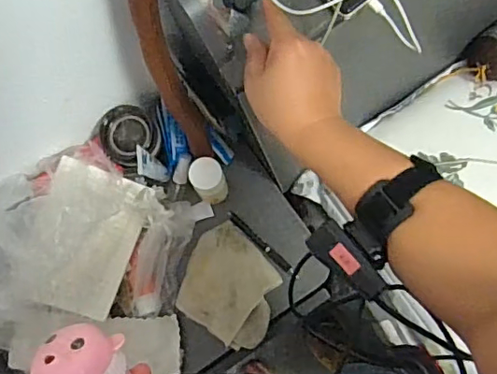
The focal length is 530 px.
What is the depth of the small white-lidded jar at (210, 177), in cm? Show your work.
Edges: (210, 157), (210, 204)
Actual span ≈ 6.6 cm
Apparent span = 204 - 157 = 47 px
Depth = focal length × actual span / apparent span = 530 × 6.6 / 47 = 74.4 cm
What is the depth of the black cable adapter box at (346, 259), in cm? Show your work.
Edges: (316, 229), (382, 292)
Actual span ≈ 7.0 cm
Apparent span = √((382 - 316)² + (292 - 229)²) = 91 px
Depth = focal length × actual span / apparent span = 530 × 7.0 / 91 = 40.8 cm
